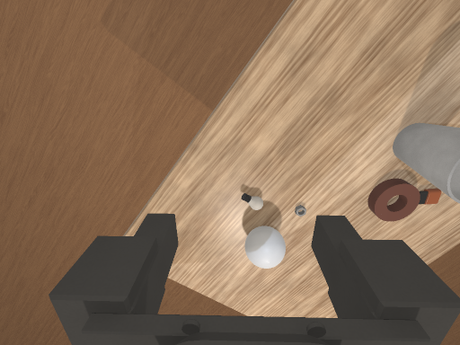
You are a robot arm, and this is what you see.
Operator: Lateral offset, tool tip to the bulb?
Robot: right by 2.5 cm
Operator: Lateral offset, tool tip to the roll of tape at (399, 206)?
Robot: right by 26.6 cm
Operator: Lateral offset, tool tip to the cup?
Robot: right by 22.7 cm
Operator: Lateral offset, tool tip to the ball?
Robot: right by 4.2 cm
